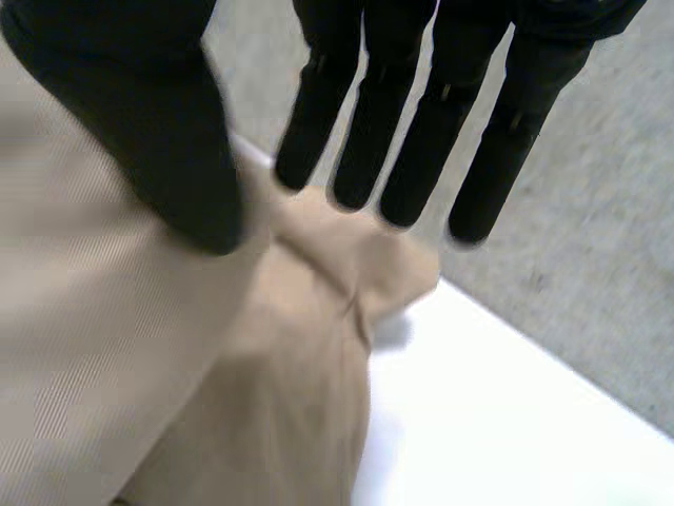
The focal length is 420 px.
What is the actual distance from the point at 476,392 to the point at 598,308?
0.255m

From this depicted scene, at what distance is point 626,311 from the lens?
503 mm

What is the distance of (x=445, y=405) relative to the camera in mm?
337

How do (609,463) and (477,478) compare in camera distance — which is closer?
(477,478)

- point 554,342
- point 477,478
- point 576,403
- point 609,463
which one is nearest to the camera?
point 477,478

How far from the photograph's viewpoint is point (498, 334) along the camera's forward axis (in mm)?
528

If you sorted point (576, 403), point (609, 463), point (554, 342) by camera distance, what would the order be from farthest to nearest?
1. point (554, 342)
2. point (576, 403)
3. point (609, 463)

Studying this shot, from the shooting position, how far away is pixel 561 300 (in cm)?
53.9

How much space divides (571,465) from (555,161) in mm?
356

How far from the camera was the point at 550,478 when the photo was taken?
31.5cm

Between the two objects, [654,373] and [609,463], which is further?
[654,373]

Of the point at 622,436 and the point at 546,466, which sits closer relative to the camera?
the point at 546,466

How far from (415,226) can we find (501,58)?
256 millimetres

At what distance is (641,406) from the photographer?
0.503 meters

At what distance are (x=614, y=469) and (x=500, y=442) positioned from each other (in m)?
0.135

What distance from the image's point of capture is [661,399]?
19.35 inches

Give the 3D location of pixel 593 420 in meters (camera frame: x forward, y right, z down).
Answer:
(0.439, 0.278, 0.182)

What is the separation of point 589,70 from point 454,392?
0.422 meters

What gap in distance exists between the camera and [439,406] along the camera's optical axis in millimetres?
331

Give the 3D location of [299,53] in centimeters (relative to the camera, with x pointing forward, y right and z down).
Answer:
(72.0, -5.9, -34.2)

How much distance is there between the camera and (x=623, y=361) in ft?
1.668

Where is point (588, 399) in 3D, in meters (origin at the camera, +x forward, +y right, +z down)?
(0.482, 0.299, 0.175)

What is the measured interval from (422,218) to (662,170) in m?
0.294
